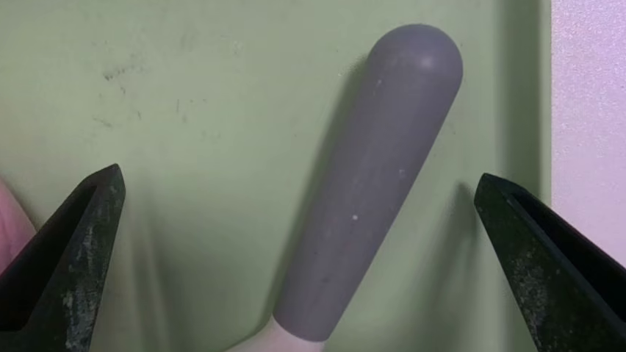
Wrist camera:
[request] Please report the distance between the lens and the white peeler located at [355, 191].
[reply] From the viewpoint of this photo, the white peeler located at [355, 191] is 119 mm away.
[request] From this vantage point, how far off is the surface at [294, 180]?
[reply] The z-distance from the camera to the surface at [294, 180] is 137 mm.
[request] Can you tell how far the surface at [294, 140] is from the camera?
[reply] As far as I can tell, the surface at [294, 140] is 135 mm from the camera.
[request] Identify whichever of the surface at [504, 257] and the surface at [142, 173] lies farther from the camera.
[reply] Measured from the camera, the farther of the surface at [504, 257] and the surface at [142, 173] is the surface at [142, 173].
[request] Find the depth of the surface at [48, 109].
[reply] From the lens, the surface at [48, 109] is about 131 mm away.
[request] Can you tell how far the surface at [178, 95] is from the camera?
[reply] The depth of the surface at [178, 95] is 132 mm.
